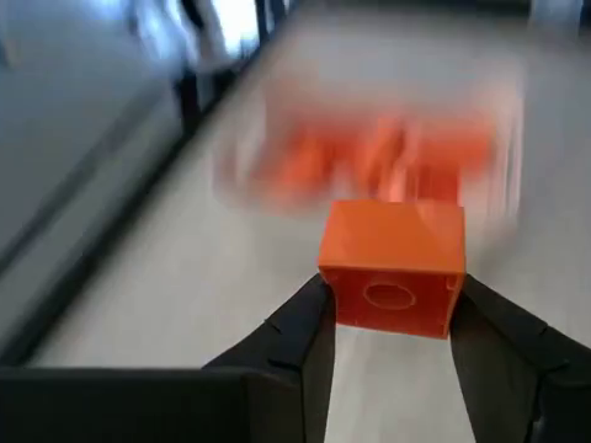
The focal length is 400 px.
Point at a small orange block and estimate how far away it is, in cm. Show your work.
Pixel: (392, 247)
Edges: (319, 255), (464, 273)
Size in pixels = √((464 - 319)² + (273 - 255)²) = 146 px
Physical size ≈ 3.2 cm
Distance = focal length × physical size / size in pixels = 400 × 3.2 / 146 = 8.8 cm
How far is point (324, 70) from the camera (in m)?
0.431
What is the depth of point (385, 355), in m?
0.268
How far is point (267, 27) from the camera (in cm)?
48.9
